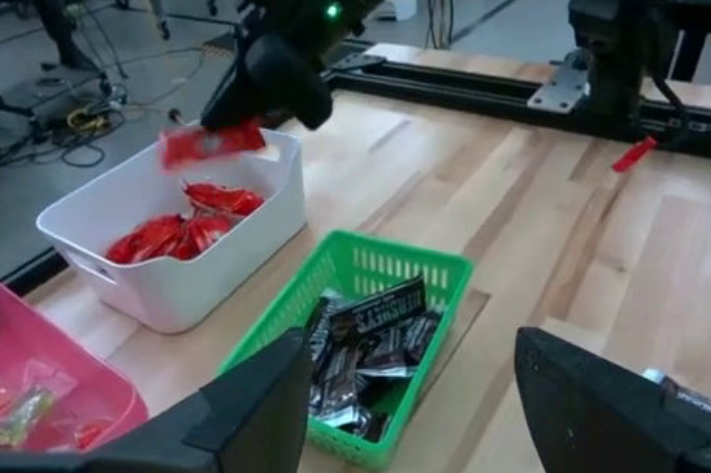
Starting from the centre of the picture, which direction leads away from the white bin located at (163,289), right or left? right
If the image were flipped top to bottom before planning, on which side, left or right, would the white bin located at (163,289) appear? left
